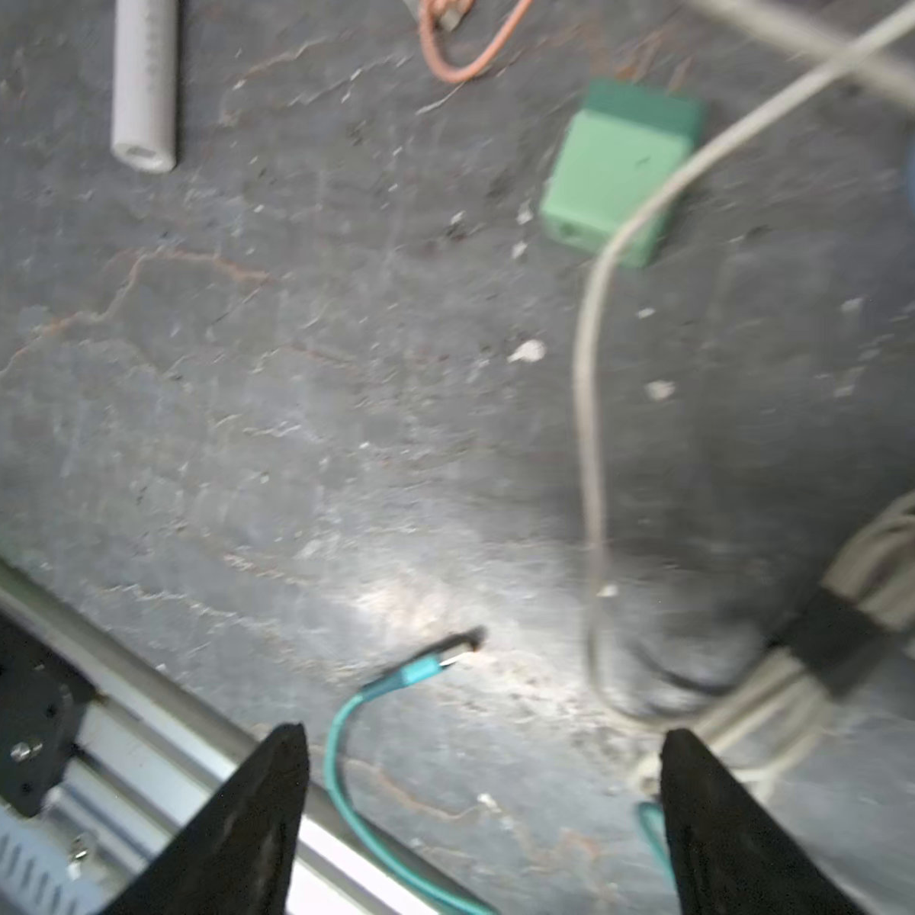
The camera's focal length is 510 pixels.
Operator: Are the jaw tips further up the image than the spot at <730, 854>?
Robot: Yep.
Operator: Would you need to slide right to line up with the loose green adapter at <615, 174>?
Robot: Yep.
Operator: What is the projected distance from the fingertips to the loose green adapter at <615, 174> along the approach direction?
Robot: 12.4cm.
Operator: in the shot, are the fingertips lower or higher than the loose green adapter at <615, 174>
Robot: Lower.
